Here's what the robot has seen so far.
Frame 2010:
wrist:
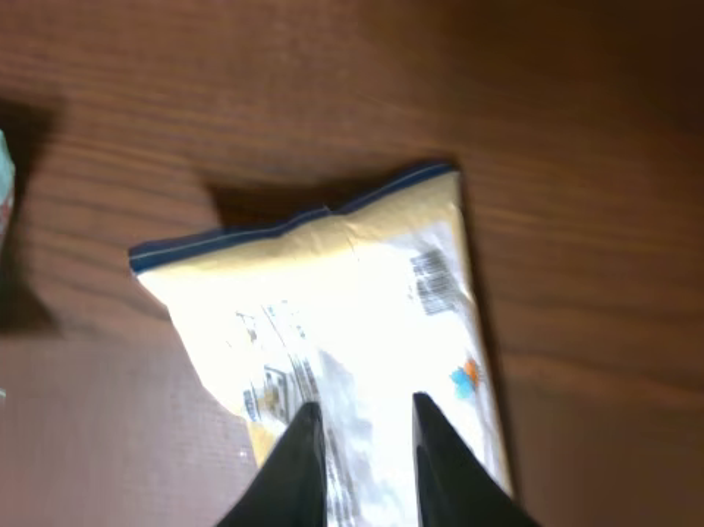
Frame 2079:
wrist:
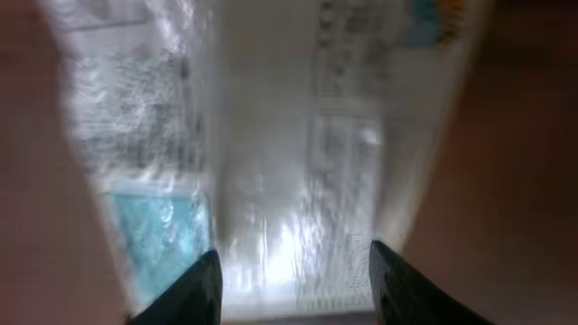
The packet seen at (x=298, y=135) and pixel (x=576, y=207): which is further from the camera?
Pixel (x=576, y=207)
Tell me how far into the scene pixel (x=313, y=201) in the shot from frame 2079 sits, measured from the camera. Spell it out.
One hundred forty-two millimetres
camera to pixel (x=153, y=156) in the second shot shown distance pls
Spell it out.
One hundred twenty-seven millimetres
